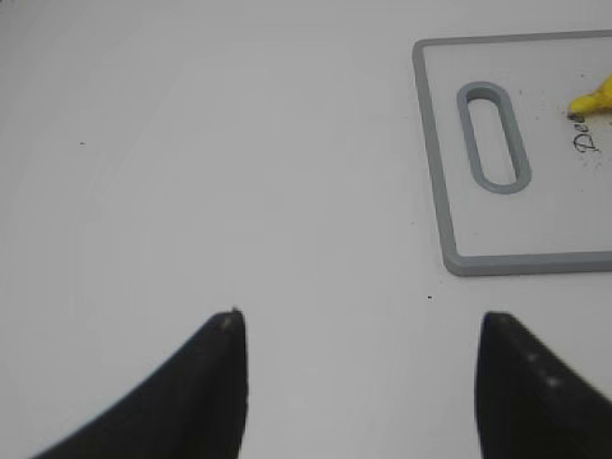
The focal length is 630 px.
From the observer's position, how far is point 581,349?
34.9 centimetres

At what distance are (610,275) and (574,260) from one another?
23mm

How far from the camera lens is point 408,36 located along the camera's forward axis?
528mm

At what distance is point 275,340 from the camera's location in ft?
1.210

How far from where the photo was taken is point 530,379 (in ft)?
0.300

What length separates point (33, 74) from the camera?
0.534m

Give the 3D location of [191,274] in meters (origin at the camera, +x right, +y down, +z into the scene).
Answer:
(-0.072, 0.028, 0.401)

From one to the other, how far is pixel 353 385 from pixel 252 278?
9.4 cm

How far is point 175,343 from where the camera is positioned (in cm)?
37.4

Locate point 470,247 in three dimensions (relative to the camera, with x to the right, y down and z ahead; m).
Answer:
(0.104, 0.011, 0.391)

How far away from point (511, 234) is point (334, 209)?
0.385 ft

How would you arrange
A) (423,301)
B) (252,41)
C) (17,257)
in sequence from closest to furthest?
1. (423,301)
2. (17,257)
3. (252,41)

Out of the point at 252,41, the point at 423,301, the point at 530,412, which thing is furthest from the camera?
the point at 252,41

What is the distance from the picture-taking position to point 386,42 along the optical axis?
0.525 meters

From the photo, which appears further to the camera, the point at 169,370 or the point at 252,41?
the point at 252,41

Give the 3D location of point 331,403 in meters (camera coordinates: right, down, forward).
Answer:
(0.014, 0.093, 0.344)

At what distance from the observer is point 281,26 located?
0.550m

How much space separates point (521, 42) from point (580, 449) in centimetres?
49.0

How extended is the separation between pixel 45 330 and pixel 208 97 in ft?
0.697

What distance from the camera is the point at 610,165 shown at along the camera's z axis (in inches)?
16.53

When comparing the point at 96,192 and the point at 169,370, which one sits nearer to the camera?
the point at 169,370

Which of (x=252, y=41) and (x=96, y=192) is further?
(x=252, y=41)

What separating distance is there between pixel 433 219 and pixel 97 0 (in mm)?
394
